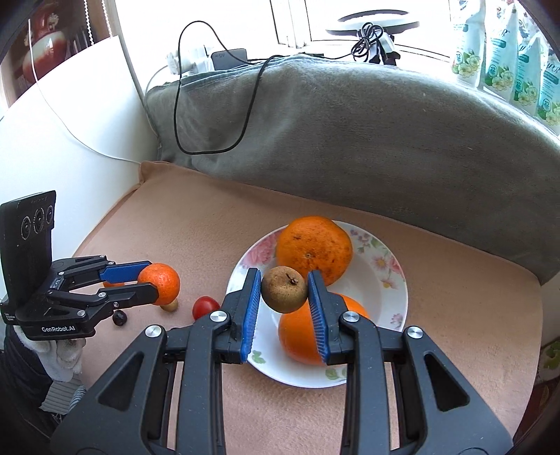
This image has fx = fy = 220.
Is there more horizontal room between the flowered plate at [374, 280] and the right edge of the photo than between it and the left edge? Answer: no
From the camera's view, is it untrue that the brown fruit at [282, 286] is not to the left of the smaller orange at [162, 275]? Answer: no
